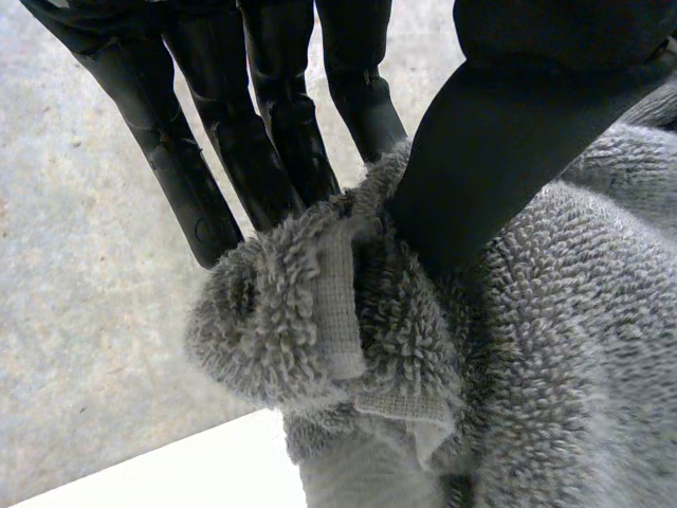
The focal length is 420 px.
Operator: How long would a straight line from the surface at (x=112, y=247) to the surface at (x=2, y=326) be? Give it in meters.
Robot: 0.175 m
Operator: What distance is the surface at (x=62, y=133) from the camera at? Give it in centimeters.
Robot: 59.5 cm
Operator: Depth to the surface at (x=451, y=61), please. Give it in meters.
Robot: 0.919 m
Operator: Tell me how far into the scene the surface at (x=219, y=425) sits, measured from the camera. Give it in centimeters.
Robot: 70.2 cm
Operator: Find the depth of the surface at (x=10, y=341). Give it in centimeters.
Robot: 57.4 cm
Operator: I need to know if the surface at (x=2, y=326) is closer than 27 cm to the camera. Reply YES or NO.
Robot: NO
